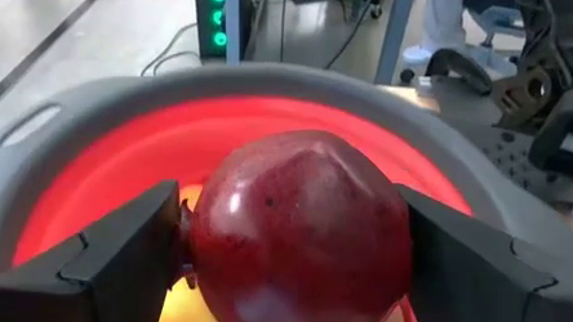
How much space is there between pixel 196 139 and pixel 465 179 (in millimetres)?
124

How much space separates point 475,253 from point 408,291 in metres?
0.027

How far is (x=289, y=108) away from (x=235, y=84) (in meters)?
0.031

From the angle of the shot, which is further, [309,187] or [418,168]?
[418,168]

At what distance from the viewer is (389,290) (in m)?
0.080

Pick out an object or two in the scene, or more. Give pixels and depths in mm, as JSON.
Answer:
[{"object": "dark red round fruit", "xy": [302, 241], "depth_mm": 73}]

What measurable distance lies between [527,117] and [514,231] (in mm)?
297

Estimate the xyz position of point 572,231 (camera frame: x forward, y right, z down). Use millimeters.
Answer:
(160, 101, 25)

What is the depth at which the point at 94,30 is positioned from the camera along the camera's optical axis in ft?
7.544

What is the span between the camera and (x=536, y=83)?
39.4 cm

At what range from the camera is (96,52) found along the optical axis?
2129mm

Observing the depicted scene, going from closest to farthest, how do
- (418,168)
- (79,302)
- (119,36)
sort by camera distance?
(79,302) < (418,168) < (119,36)

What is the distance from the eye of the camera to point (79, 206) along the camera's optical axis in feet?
0.567

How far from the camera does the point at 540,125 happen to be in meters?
0.410

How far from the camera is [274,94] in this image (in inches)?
8.46

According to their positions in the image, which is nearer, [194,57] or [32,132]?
[32,132]

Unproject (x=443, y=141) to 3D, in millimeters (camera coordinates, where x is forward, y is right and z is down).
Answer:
(187, 67, -9)

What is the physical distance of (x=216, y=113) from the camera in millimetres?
212
